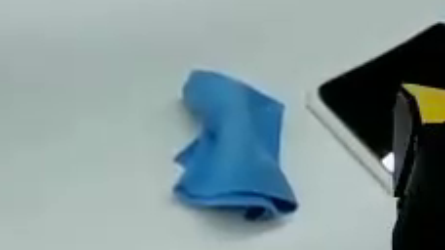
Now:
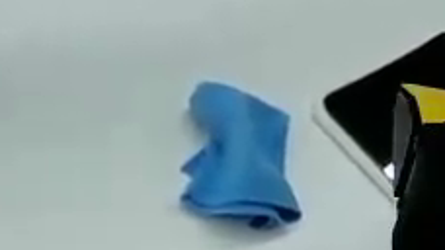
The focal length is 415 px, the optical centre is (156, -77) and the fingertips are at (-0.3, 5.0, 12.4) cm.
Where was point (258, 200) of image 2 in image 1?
[253, 190]
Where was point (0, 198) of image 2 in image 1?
out of view
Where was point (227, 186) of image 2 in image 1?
[221, 177]
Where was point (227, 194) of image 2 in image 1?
[221, 185]
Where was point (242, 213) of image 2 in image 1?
[237, 205]
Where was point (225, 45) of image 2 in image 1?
[218, 35]
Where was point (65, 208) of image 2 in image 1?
[57, 201]
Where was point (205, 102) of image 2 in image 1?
[199, 91]
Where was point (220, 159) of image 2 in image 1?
[214, 149]
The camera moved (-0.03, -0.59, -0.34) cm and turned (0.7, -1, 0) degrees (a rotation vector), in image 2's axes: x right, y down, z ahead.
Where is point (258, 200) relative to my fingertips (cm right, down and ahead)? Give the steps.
In image 1: (253, 190)
Lens distortion: too large to triangulate
Depth by eye ≈ 19.7 cm
Right of the camera ≈ 6.0 cm
Down from the camera ≈ 16.1 cm
Offset = (right, down, depth) - fingertips = (6.0, 16.1, 19.7) - (-0.3, 5.0, 12.4) = (6.3, 11.1, 7.3) cm
Would closing now pinch that exact spot? no
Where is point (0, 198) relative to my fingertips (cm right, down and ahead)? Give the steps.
In image 1: out of view, so can't triangulate
Depth by eye ≈ 20.6 cm
Right of the camera ≈ -9.8 cm
Down from the camera ≈ 17.3 cm
Offset = (right, down, depth) - fingertips = (-9.8, 17.3, 20.6) - (-0.3, 5.0, 12.4) = (-9.5, 12.3, 8.2) cm
Would closing now pinch that exact spot? no
